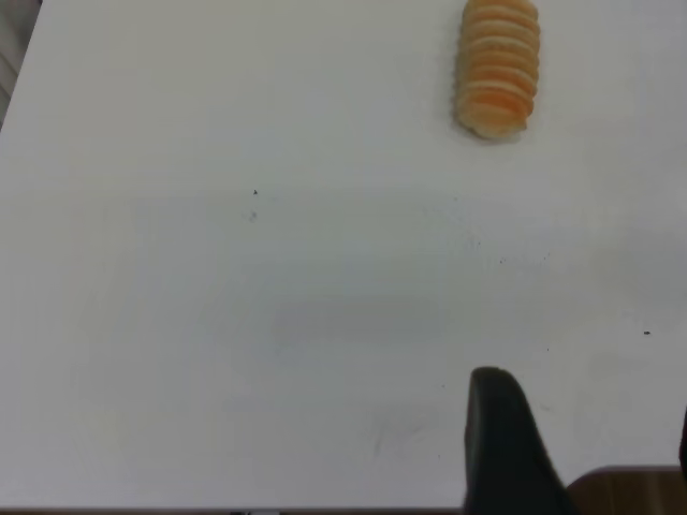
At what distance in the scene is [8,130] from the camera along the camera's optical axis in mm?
547

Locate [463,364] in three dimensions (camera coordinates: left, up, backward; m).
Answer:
(-0.076, -0.067, -0.446)

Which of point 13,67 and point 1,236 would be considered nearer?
point 1,236

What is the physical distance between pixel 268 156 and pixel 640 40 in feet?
1.112

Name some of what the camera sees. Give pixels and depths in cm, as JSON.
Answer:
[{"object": "bread", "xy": [498, 68], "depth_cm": 51.3}]

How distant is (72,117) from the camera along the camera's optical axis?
0.551m

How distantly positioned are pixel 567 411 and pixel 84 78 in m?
0.470

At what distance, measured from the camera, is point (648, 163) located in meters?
0.519

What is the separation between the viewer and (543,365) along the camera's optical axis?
17.51 inches

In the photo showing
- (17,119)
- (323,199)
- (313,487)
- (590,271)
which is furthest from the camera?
(17,119)

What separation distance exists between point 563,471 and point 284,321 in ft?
0.674

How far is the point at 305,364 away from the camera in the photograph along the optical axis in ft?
1.469

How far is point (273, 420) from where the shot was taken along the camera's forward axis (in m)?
0.431

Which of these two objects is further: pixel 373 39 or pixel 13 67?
pixel 13 67

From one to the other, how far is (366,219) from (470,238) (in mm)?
80

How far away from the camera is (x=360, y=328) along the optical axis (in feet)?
1.506

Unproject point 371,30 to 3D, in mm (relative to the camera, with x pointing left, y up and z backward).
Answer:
(-19, 210, -591)

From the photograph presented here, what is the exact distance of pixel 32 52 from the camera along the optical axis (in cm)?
58.6
